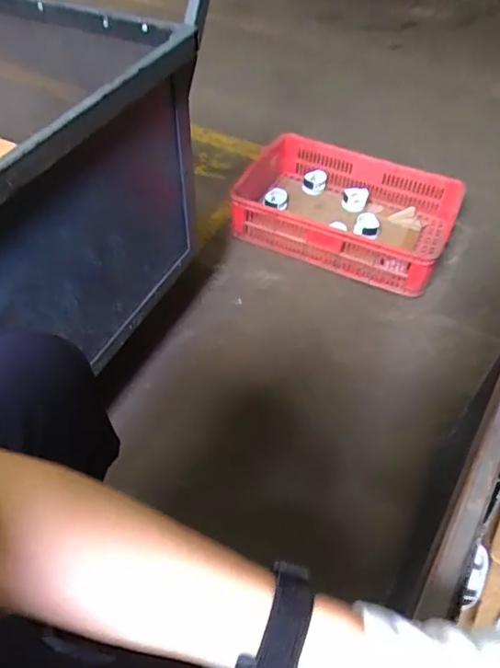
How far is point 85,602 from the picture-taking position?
10.89 inches

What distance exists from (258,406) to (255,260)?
46.0 cm

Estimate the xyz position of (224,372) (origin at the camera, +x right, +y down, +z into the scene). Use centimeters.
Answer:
(-6.4, 9.6, 133.3)

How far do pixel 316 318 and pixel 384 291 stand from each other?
218mm

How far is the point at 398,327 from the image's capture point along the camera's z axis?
1401mm

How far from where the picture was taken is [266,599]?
0.282 metres

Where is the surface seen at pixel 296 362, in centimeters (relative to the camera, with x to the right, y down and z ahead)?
(11.9, 7.4, 136.0)

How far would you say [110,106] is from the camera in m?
0.779

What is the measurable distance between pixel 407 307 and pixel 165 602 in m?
1.269

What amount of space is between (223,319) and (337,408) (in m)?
0.377

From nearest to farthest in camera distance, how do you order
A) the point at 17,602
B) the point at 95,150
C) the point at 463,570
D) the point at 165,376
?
the point at 17,602
the point at 463,570
the point at 95,150
the point at 165,376

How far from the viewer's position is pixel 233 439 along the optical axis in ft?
4.064

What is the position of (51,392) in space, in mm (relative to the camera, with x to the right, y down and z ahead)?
(-227, 67, 607)

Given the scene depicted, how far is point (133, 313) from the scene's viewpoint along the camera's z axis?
107.6cm

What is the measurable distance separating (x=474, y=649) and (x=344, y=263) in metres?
1.301

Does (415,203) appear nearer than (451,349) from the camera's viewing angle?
No

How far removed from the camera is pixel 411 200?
66.65 inches

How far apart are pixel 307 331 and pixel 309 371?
116 mm

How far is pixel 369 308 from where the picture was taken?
143.4cm

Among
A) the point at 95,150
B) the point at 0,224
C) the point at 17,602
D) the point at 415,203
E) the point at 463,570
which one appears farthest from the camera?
the point at 415,203

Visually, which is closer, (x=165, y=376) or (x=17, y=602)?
(x=17, y=602)

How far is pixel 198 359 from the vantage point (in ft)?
4.372

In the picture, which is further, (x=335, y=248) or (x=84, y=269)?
(x=335, y=248)
